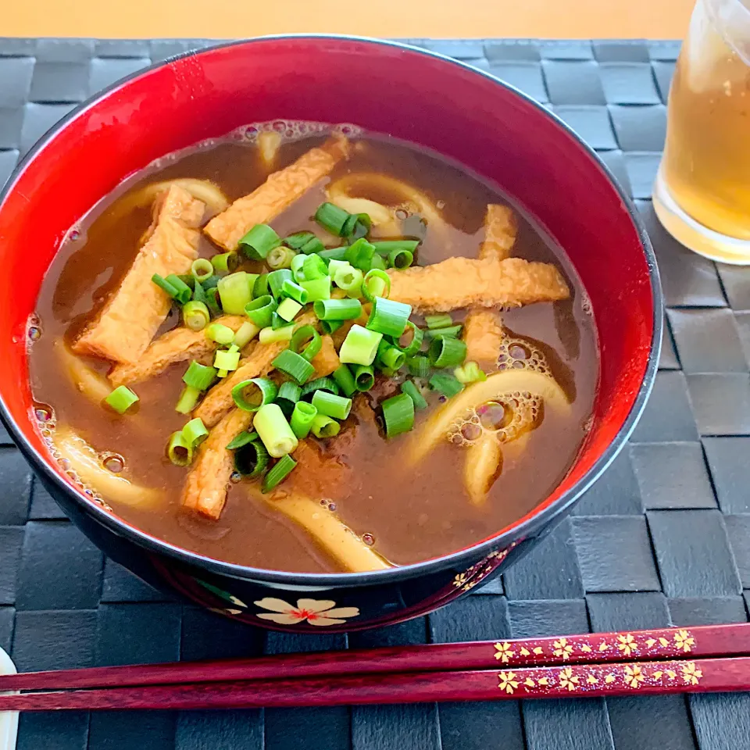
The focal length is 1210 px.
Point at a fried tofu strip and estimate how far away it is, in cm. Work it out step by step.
Location: (476, 284)
Endpoints: (391, 287), (564, 281)
Apparent size = √((564 - 391)² + (287 - 281)²) = 173 px
True size ≈ 4.4 cm
Distance = focal length · true size / apparent size = 1210 · 4.4 / 173 = 30.8 cm
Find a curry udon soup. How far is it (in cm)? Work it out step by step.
Location: (314, 354)
Endpoints: (29, 330), (595, 373)
Apparent size = √((595 - 29)² + (373 - 330)²) = 568 px
True size ≈ 13.8 cm
Distance = focal length · true size / apparent size = 1210 · 13.8 / 568 = 29.4 cm
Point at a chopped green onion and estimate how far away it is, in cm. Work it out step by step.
Location: (274, 430)
Endpoints: (262, 406), (286, 454)
Apparent size = √((286 - 262)² + (454 - 406)²) = 54 px
True size ≈ 1.2 cm
Distance = focal length · true size / apparent size = 1210 · 1.2 / 54 = 26.9 cm
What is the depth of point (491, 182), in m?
0.331
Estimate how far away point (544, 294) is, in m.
0.308
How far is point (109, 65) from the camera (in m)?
0.376
